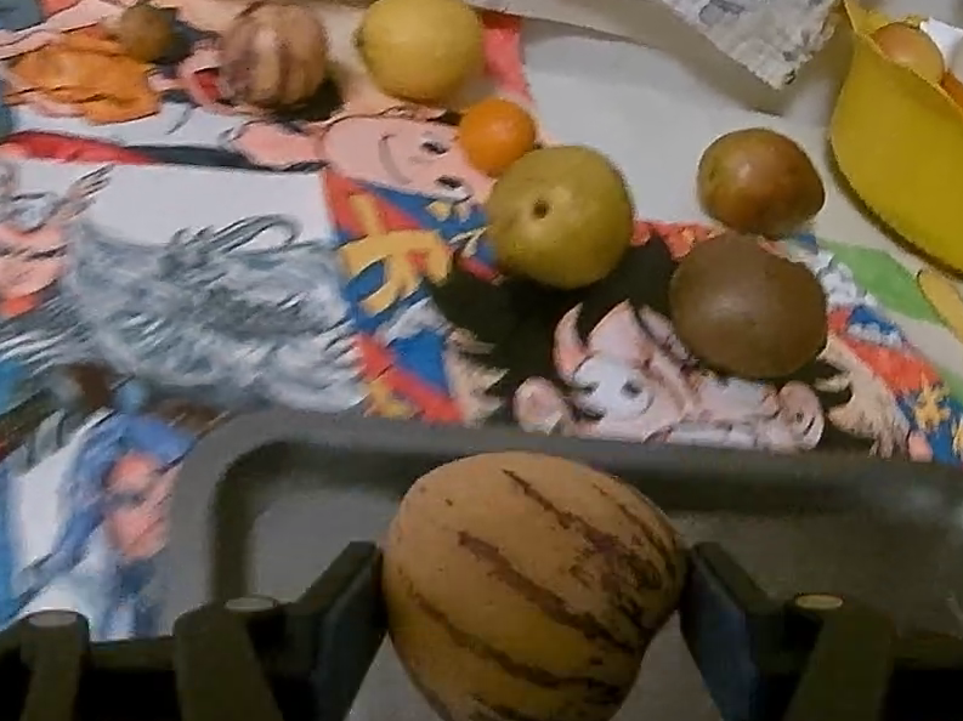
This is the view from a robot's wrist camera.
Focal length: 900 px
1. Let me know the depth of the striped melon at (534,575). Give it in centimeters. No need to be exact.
13
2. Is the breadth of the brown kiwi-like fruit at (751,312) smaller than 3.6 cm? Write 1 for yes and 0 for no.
0
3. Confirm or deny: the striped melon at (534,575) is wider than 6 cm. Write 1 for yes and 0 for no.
0
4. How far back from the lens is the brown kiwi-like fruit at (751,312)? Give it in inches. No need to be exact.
13
